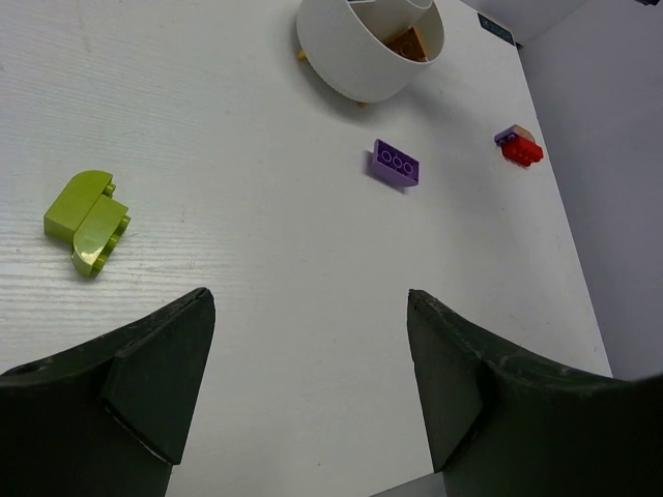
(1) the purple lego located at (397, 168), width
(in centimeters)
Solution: 3.9
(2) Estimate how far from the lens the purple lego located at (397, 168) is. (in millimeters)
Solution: 459
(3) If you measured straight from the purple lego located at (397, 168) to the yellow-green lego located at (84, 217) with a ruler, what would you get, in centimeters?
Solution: 31.9
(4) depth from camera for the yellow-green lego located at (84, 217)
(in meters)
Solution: 0.258
